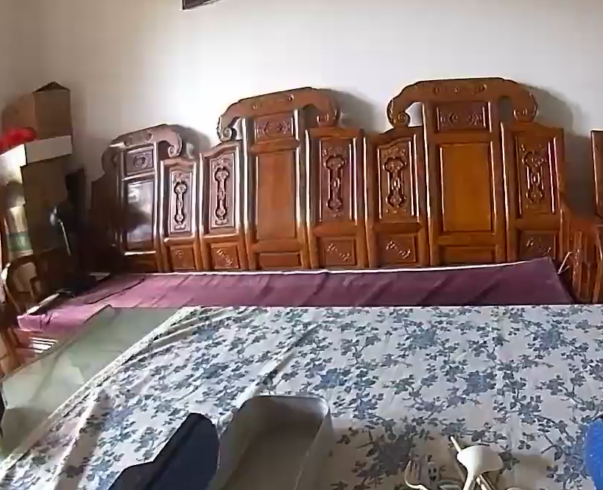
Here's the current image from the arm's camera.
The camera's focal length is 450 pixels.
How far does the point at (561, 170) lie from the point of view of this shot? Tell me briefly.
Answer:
About 1.34 metres.
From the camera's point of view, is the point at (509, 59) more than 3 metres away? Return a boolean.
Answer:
False
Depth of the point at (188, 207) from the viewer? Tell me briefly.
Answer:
Maybe 1.92 metres.
